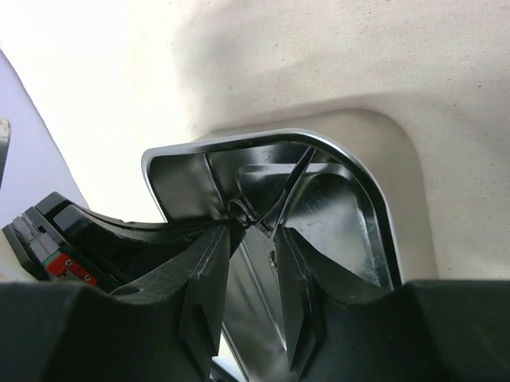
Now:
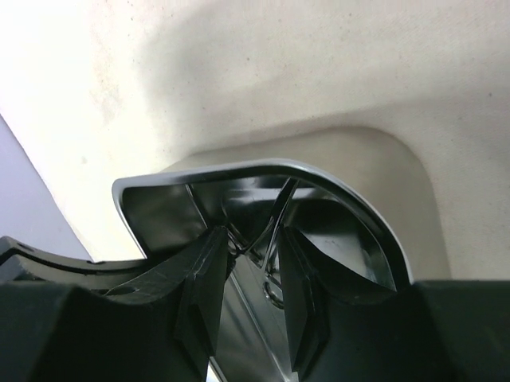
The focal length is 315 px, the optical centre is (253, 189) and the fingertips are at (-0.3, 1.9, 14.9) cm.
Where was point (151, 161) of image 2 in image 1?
[176, 135]
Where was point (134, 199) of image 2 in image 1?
[160, 168]
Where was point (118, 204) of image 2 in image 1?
[147, 171]
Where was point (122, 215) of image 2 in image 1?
[149, 181]
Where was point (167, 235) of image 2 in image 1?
[186, 205]
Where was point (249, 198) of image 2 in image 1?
[263, 172]
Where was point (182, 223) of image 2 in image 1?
[200, 194]
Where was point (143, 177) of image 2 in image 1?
[171, 147]
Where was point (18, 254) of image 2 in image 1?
[72, 204]
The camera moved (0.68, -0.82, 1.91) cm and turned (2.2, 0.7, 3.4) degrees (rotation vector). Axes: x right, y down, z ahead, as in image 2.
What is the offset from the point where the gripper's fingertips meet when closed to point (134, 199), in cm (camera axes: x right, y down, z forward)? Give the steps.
Same point in image 1: (160, 168)
Lens distortion: small
Without the rotation = (160, 168) rotated by (-2.2, -0.7, -3.4) degrees = (155, 186)
Shift in x = 155 - 134 = 21 px
Pixels from centre = 155 - 253 = -98 px
Depth = (focal length * move right - pixels from centre * move ahead) / shift = (315 * 0.68 - (-98) * 1.91) / 21 = (214.2 - (-187.18)) / 21 = 401.38 / 21 = 19.1 cm
Right of the camera = (x - centre x) * depth / focal length = (134 - 253) * 19.1 / 315 = -7.2 cm
Down from the camera = (y - centre y) * depth / focal length = (199 - 189) * 19.1 / 315 = 0.6 cm
From the fingertips = (right, down, depth) - fingertips = (-7.2, 0.6, 19.1) - (-0.3, 1.9, 14.9) = (-6.9, -1.3, 4.2) cm
Between the fingers? no
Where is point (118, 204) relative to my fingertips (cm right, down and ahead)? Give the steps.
Same point in image 1: (147, 171)
Lens distortion: small
Without the rotation = (147, 171) rotated by (-2.2, -0.7, -3.4) degrees = (142, 190)
Shift in x = 142 - 118 = 24 px
Pixels from centre = 142 - 253 = -111 px
Depth = (focal length * move right - pixels from centre * move ahead) / shift = (315 * 0.68 - (-111) * 1.91) / 24 = (214.2 - (-212.01)) / 24 = 426.21 / 24 = 17.8 cm
Right of the camera = (x - centre x) * depth / focal length = (118 - 253) * 17.8 / 315 = -7.6 cm
Down from the camera = (y - centre y) * depth / focal length = (204 - 189) * 17.8 / 315 = 0.8 cm
From the fingertips = (right, down, depth) - fingertips = (-7.6, 0.8, 17.8) - (-0.3, 1.9, 14.9) = (-7.3, -1.1, 2.9) cm
Between the fingers? no
